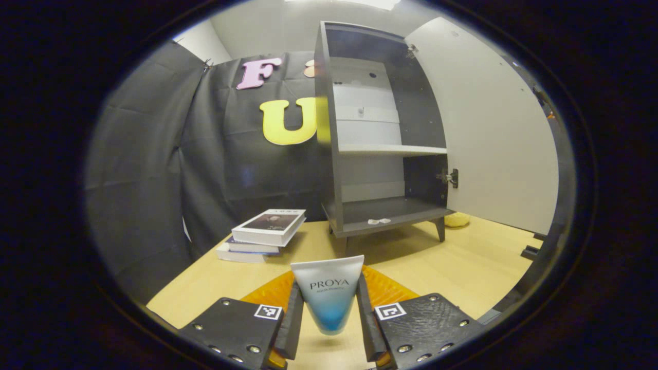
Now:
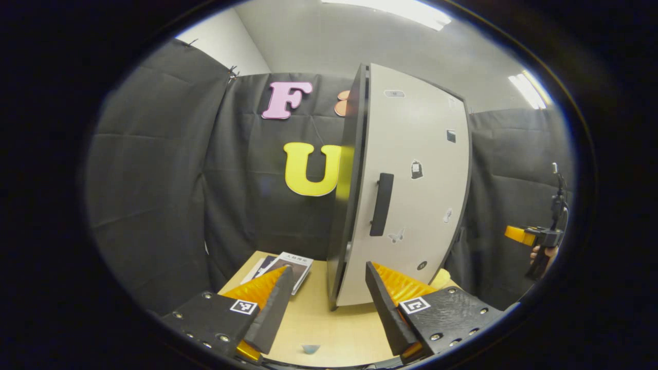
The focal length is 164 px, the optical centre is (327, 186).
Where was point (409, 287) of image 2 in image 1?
on the gripper
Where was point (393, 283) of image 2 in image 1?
on the gripper
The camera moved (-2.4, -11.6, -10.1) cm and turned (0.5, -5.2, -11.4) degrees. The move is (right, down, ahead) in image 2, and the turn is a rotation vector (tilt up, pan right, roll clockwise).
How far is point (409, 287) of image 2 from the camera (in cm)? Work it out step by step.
Same point in image 1: it moves with the camera, so can't triangulate
Depth ≈ 9.5 cm
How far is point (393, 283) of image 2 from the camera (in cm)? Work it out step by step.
Same point in image 1: it moves with the camera, so can't triangulate
Depth ≈ 10.5 cm
